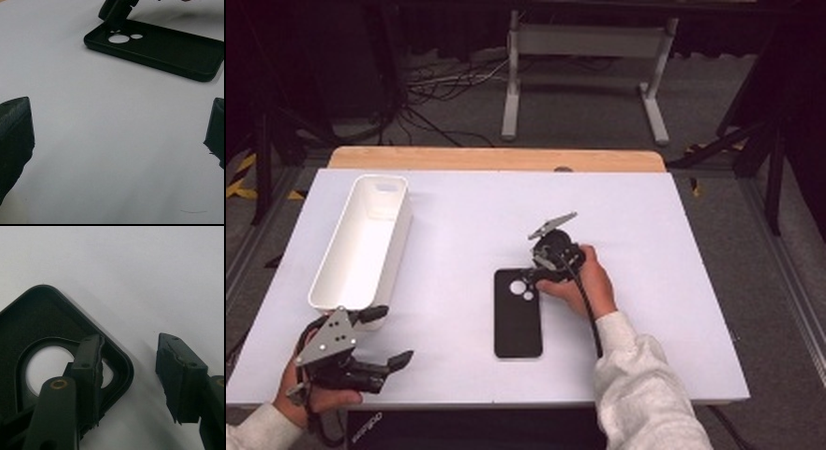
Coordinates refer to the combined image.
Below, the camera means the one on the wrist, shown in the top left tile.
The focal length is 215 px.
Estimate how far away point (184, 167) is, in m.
0.157
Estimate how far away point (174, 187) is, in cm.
14.7
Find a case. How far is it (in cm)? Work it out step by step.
Position in the image: (172, 45)
Edges: (97, 28), (220, 64)
Apparent span = √((220 - 97)² + (64 - 28)²) = 128 px
Physical span ≈ 17.0 cm
Distance = focal length · physical span / apparent span = 215 · 17.0 / 128 = 28.6 cm
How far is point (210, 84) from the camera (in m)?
0.221
